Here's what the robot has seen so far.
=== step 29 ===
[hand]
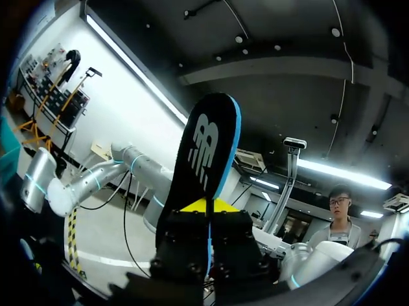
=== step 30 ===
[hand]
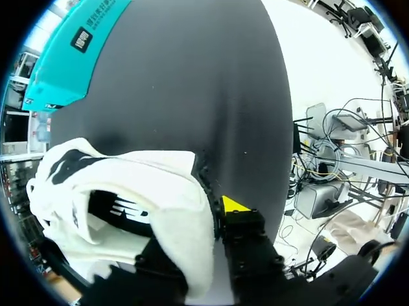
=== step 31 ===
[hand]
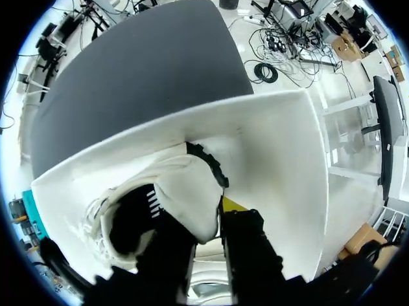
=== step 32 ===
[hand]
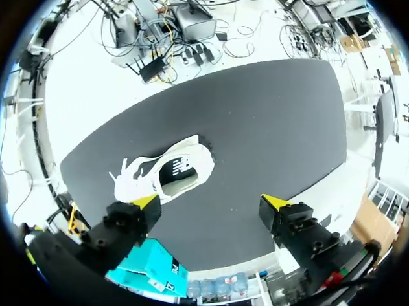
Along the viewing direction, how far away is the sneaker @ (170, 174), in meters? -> approximately 0.32 metres
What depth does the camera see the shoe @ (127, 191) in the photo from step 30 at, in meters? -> approximately 0.07 metres
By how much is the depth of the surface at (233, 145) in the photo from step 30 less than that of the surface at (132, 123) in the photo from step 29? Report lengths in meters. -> 2.51 metres
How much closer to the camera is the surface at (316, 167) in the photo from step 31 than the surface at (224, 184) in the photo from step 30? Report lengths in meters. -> 0.15 metres
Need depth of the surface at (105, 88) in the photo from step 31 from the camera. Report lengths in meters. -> approximately 0.20 metres
